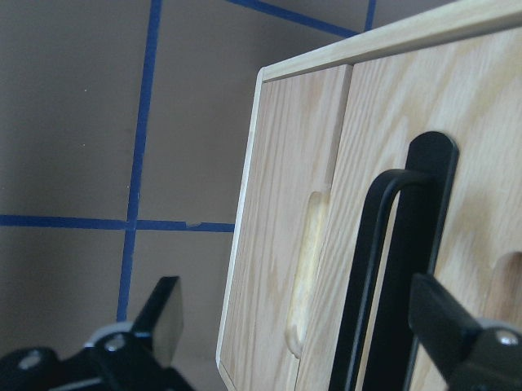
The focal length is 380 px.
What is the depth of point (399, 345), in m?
0.190
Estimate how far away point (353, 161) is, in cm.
24.6
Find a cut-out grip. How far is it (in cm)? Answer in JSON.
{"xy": [303, 270], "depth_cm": 28.8}
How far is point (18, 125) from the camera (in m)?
0.326
